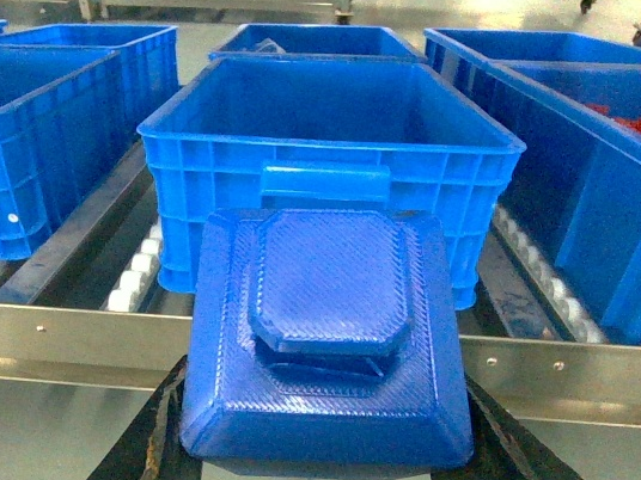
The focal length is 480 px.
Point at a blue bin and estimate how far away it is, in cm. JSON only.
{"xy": [414, 131], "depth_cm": 71.5}
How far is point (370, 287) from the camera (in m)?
0.072
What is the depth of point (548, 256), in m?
0.549
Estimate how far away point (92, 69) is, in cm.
68.5
